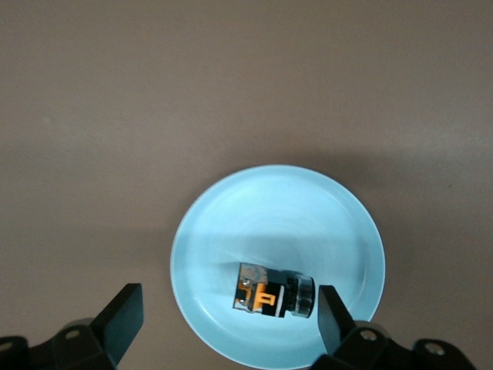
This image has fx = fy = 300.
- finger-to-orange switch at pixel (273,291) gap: 9.0 cm
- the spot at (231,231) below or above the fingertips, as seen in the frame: above
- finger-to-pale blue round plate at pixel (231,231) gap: 11.0 cm
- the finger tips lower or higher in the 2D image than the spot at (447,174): lower
